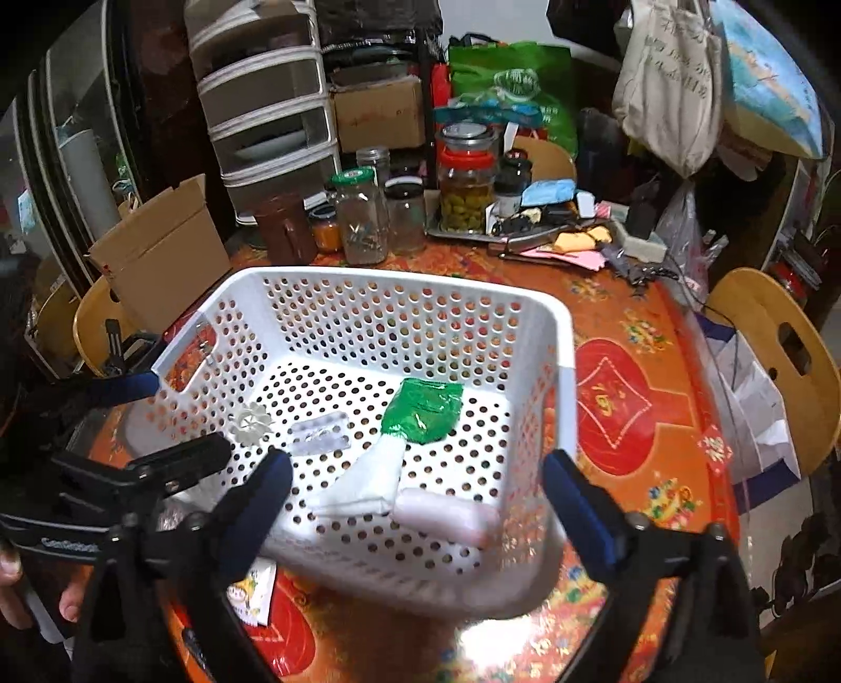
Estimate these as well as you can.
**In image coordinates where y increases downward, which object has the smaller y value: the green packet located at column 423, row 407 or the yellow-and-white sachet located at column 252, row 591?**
The green packet

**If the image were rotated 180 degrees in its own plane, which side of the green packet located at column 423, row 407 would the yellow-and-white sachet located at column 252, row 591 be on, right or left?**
Right

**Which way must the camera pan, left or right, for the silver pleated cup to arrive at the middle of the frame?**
Left

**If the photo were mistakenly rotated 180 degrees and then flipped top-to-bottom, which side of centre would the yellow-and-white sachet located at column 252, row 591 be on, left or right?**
Right

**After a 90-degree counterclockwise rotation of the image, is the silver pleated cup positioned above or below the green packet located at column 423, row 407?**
Below

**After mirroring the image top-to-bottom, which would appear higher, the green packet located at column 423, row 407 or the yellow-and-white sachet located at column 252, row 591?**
The yellow-and-white sachet

